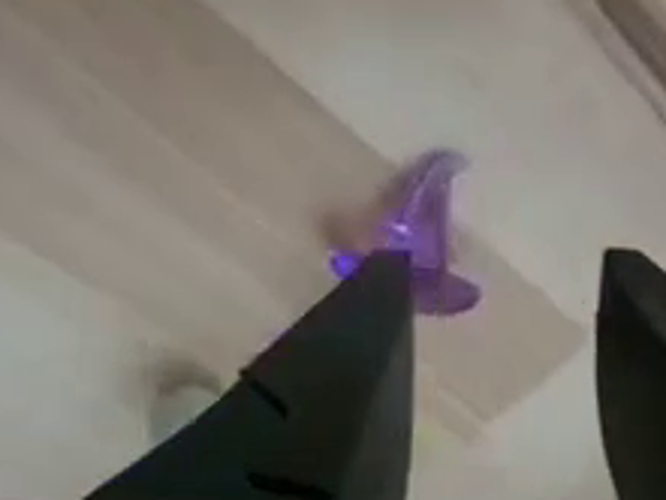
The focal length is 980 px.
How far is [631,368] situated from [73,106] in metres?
0.079

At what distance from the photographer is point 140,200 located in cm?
14.1

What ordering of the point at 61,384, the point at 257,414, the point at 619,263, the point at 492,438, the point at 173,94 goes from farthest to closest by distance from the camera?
the point at 492,438 > the point at 61,384 > the point at 173,94 > the point at 619,263 > the point at 257,414

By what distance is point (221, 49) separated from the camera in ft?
0.422

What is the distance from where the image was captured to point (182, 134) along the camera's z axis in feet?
0.444

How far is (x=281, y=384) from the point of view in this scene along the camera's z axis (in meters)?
0.076

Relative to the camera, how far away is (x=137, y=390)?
0.161 metres

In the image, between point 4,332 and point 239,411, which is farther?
point 4,332

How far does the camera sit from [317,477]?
2.49 inches

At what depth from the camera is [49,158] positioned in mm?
135

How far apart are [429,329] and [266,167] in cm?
4.2

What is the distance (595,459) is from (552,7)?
9.4cm

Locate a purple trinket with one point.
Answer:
(423, 245)

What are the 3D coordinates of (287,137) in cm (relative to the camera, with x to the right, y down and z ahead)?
(-0.6, -1.6, 13.8)

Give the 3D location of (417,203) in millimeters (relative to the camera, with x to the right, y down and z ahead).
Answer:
(13, -7, 147)

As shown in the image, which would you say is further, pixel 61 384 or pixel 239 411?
pixel 61 384

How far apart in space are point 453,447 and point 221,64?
8.5 centimetres

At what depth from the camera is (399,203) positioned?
5.78 inches
